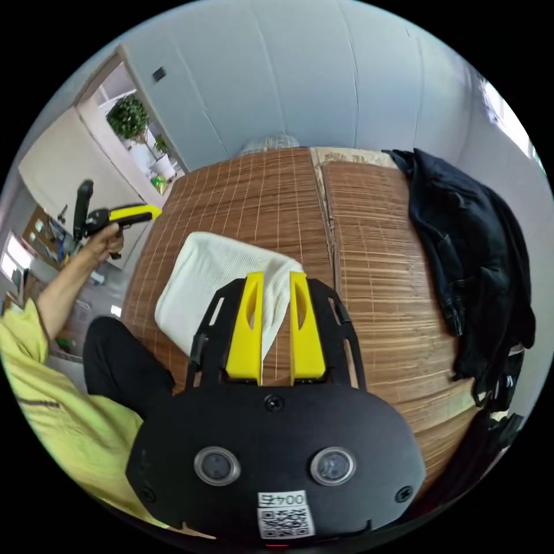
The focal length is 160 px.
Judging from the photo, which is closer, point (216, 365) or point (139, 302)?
point (216, 365)

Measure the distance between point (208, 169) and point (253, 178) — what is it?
0.335m

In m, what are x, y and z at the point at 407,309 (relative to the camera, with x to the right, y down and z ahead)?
(0.322, 0.070, 0.325)

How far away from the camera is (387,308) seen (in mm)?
337

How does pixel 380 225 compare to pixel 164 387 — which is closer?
pixel 164 387

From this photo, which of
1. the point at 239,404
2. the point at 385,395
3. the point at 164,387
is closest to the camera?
the point at 239,404

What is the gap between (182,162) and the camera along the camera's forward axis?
1.182 metres

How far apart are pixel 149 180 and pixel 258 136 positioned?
2023 mm

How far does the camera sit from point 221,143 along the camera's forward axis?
1.057 m

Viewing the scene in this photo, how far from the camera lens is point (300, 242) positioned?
450mm

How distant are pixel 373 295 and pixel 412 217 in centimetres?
34.9

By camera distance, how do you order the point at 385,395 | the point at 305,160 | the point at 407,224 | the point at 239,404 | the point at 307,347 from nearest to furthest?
the point at 239,404 → the point at 307,347 → the point at 385,395 → the point at 407,224 → the point at 305,160

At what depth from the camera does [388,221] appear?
0.431 metres

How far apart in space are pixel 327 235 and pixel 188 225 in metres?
0.535

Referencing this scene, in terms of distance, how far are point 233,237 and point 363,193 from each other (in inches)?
19.32

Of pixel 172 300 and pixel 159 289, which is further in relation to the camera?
pixel 159 289

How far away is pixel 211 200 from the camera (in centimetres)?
61.5

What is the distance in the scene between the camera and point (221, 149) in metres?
1.112

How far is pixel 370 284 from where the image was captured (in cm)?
36.7

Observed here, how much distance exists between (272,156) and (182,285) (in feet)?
2.325

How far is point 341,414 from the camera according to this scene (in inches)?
1.57

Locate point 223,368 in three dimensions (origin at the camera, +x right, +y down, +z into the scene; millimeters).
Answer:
(-24, 37, 61)

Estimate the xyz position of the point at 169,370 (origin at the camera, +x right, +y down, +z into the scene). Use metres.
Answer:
(-0.326, 0.265, 0.372)
